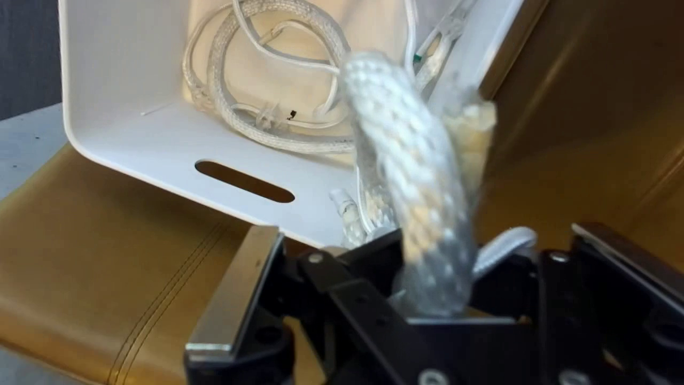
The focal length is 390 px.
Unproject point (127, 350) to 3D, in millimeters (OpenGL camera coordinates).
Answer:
(-156, -115, -287)

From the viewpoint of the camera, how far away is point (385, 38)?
15.16 inches

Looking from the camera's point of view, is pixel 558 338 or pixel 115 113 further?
pixel 115 113

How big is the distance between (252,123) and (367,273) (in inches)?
13.87

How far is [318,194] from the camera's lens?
387mm

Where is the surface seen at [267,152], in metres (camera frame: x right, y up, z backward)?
(-0.081, 0.045, -0.428)

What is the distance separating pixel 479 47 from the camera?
0.26 m

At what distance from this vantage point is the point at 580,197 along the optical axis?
0.44m

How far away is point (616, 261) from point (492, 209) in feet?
1.17

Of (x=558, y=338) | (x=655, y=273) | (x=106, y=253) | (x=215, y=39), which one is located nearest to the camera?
(x=558, y=338)

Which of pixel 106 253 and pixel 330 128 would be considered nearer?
pixel 106 253

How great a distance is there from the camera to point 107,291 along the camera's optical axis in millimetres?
312

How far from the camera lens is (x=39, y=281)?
30.1cm

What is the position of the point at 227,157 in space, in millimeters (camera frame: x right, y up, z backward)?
(-114, 36, -392)

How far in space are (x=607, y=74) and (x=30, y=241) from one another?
53.8 centimetres

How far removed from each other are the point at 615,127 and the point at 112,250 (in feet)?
1.63

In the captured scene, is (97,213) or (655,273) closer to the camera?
(655,273)

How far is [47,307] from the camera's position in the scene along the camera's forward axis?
0.948 ft

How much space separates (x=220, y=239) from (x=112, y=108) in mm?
156

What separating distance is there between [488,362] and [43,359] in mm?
319

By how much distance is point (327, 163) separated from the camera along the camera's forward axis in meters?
0.45

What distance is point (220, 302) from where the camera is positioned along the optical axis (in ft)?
0.34

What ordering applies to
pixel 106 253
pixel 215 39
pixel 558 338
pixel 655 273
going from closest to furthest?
1. pixel 558 338
2. pixel 655 273
3. pixel 106 253
4. pixel 215 39
